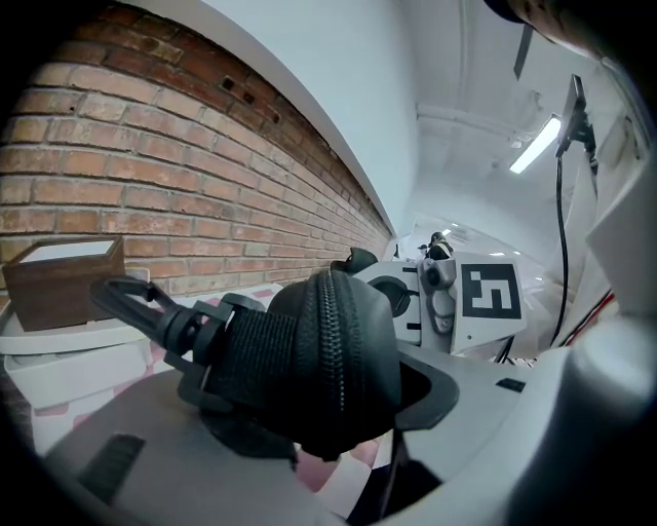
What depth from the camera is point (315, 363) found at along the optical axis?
6.2 cm

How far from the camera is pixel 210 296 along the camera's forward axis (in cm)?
43.3

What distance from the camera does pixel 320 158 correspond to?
63.4cm

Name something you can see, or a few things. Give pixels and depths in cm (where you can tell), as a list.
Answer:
- zipper [331,329]: 6.9 cm
- black glasses case [329,349]
- black plastic clip [144,304]

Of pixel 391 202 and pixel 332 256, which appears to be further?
pixel 391 202

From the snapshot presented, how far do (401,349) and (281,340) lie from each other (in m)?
0.072

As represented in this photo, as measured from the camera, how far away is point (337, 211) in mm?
935

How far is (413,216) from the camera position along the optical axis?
2.896 m

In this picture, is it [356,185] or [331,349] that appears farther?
[356,185]

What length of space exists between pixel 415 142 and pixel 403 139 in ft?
2.348

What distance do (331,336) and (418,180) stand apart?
11.571 feet

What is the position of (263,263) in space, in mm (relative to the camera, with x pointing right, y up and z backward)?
(-259, 13, -608)

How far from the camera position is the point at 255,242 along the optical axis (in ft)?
1.765

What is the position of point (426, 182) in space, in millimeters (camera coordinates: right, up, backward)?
(1942, 1648, -2511)

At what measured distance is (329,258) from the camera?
108.3 centimetres

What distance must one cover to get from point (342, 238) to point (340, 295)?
3.574 feet

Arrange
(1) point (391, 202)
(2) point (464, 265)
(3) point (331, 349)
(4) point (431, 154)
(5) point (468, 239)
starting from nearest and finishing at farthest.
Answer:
(3) point (331, 349) → (2) point (464, 265) → (1) point (391, 202) → (4) point (431, 154) → (5) point (468, 239)

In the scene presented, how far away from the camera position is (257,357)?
2.45 inches
